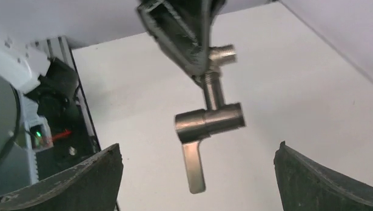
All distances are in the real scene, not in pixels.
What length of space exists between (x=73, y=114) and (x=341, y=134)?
1.931 feet

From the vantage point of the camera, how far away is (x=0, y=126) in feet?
1.855

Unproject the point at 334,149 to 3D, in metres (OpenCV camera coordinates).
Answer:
(0.319, 0.095, 0.540)

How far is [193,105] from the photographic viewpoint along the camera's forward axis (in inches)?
23.94

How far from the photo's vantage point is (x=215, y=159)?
0.525 m

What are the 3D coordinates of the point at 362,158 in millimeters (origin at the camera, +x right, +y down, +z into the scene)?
(376, 114, 526)

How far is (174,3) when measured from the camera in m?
0.262

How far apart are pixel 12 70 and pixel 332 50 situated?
2.538 feet

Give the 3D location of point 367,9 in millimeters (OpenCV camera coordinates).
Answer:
(457, -243, 642)

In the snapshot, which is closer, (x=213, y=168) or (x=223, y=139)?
(x=213, y=168)

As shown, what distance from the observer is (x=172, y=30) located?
0.261m

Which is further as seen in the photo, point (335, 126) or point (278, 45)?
point (278, 45)

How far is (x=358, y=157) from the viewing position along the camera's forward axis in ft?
1.734

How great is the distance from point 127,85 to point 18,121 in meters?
0.242

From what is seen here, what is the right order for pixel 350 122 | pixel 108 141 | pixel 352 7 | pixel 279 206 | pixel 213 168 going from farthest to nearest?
pixel 352 7
pixel 350 122
pixel 108 141
pixel 213 168
pixel 279 206

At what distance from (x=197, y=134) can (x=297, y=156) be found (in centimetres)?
13.1

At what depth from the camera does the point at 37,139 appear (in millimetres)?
545

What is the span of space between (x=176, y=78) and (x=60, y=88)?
0.273m

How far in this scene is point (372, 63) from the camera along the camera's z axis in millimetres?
667

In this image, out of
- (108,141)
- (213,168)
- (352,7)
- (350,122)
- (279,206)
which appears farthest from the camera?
(352,7)

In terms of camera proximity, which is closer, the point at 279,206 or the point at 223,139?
the point at 279,206

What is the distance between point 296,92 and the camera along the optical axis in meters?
0.640

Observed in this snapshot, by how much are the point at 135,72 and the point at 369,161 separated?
573 millimetres
